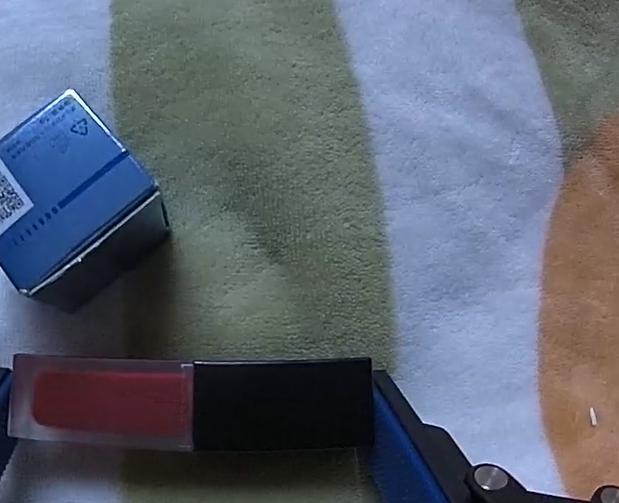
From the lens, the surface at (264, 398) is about 10 cm away.
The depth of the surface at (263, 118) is 12 cm.
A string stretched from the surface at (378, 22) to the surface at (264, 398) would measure 11 cm.
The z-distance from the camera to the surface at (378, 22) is 13 cm.
